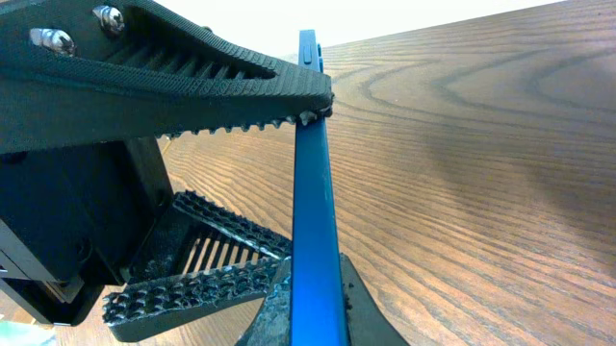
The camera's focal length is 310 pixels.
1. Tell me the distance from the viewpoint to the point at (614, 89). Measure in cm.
The point at (614, 89) sits about 25 centimetres away.
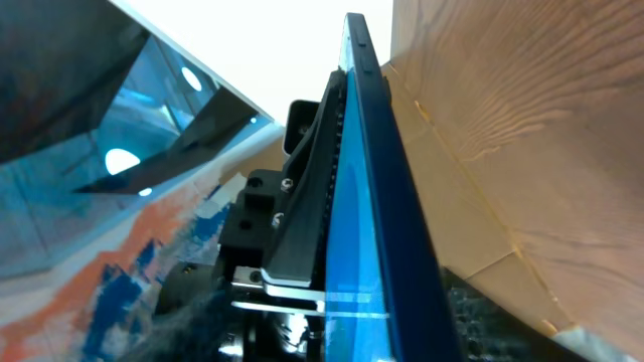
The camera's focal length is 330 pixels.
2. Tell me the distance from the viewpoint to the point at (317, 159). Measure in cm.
The point at (317, 159) sits about 12 centimetres away.
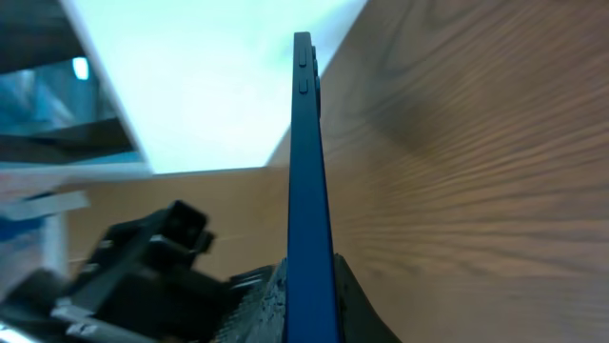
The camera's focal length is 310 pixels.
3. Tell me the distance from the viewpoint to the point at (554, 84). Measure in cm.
The point at (554, 84) sits about 21 centimetres away.
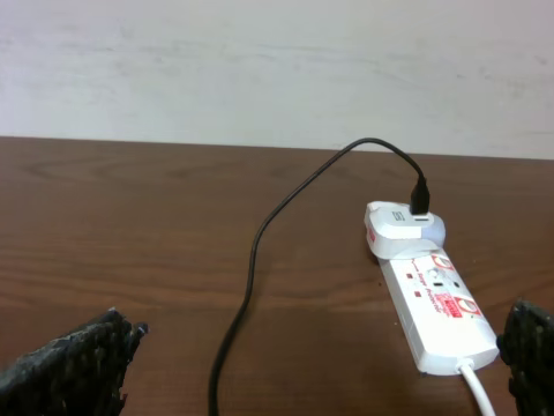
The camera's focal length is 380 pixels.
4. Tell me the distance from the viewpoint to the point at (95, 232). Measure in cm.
The point at (95, 232) sits about 42 centimetres away.
